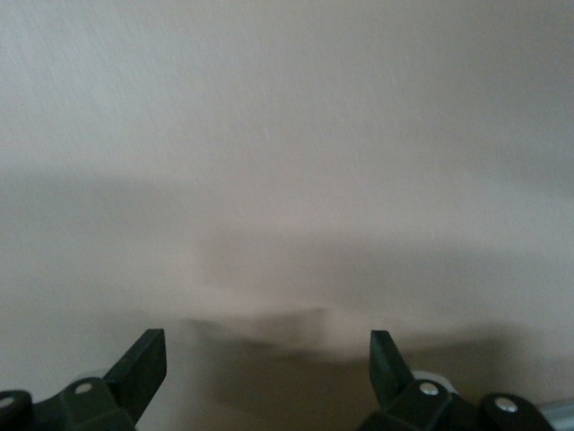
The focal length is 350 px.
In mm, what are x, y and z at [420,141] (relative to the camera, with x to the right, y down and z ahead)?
(63, -38, 167)

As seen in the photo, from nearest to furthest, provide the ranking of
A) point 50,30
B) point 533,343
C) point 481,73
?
point 50,30
point 481,73
point 533,343

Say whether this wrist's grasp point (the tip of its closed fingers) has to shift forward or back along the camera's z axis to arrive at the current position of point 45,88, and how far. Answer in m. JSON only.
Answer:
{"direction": "back", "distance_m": 0.021}

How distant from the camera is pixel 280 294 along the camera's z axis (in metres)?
0.17

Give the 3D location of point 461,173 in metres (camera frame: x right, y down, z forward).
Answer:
(0.086, -0.023, 0.173)

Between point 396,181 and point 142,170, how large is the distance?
0.389ft

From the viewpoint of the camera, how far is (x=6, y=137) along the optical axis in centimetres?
14.4

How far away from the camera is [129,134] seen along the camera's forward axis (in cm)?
15.0

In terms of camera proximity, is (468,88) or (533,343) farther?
(533,343)

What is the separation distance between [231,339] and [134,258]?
0.201ft

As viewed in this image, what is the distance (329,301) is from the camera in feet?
0.57

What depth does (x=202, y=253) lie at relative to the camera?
0.16 m

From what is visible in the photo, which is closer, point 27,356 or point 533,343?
point 27,356

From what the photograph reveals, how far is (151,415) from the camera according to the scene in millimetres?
173

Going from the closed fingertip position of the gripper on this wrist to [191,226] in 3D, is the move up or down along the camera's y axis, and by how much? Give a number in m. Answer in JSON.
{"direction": "up", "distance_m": 0.059}

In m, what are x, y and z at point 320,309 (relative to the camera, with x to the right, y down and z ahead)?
(0.016, 0.045, 0.175)

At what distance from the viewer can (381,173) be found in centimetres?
16.7

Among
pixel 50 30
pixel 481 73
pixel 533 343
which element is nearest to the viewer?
pixel 50 30

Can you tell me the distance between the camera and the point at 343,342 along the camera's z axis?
180 millimetres

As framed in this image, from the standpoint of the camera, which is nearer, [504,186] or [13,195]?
[13,195]

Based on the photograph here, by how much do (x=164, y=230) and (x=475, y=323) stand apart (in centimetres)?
17.0

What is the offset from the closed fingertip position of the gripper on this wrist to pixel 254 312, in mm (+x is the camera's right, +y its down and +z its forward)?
(-7, -16, 7)

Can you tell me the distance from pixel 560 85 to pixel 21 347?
28.7cm

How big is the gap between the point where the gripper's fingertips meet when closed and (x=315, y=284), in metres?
0.04

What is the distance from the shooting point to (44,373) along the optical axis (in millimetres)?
162

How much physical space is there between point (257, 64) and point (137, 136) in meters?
0.06

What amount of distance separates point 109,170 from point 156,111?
0.03 meters
